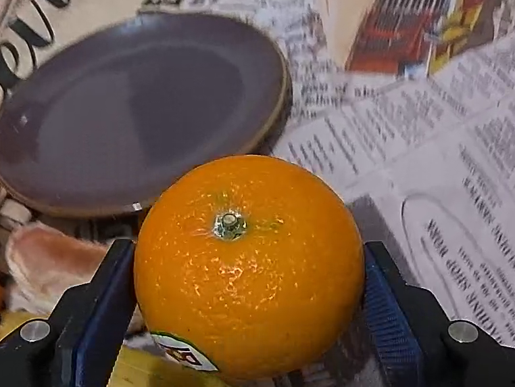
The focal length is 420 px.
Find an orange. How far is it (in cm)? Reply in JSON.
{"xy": [248, 262], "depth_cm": 8.8}
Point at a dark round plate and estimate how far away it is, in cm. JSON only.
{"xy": [150, 97], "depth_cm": 27.2}
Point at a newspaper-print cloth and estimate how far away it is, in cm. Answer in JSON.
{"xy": [461, 109], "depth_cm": 21.4}
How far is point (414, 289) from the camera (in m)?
0.087
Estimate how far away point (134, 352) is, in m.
0.137
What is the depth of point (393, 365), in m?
0.076
